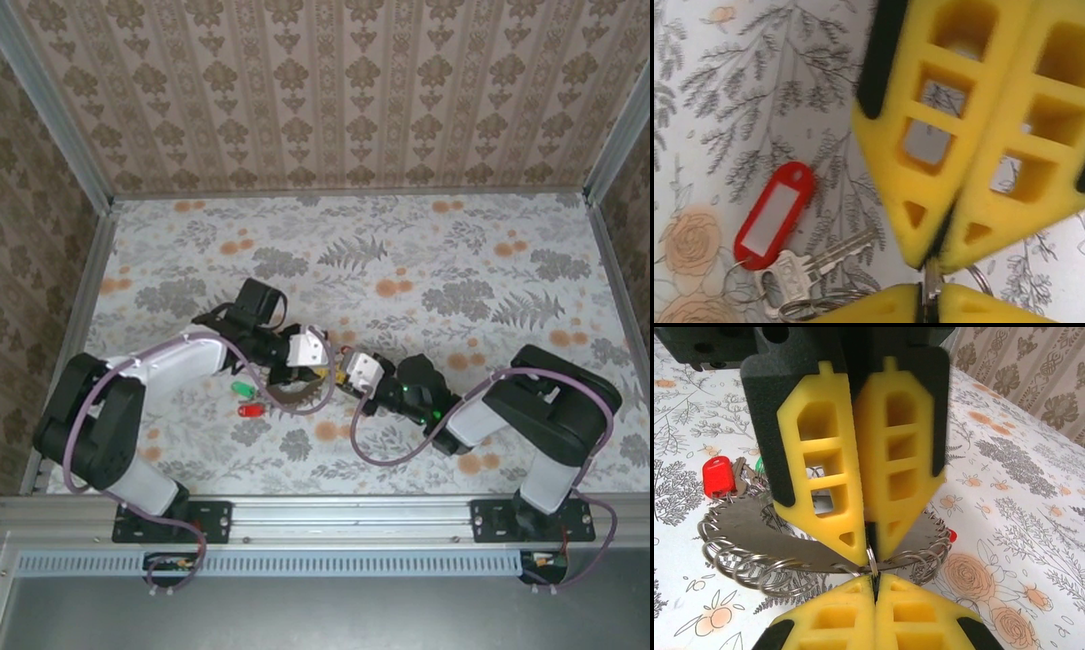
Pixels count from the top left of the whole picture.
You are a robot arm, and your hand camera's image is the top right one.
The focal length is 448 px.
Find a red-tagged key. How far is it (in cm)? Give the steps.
Pixel: (773, 216)
Edges: (745, 267), (805, 164)
Apparent size = √((805 - 745)² + (267 - 164)²) = 119 px
Actual size ≈ 4.8 cm
Distance = focal length · actual size / apparent size = 448 · 4.8 / 119 = 18.1 cm
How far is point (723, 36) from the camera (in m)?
0.231
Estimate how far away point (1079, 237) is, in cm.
16.7
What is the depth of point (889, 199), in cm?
8.9
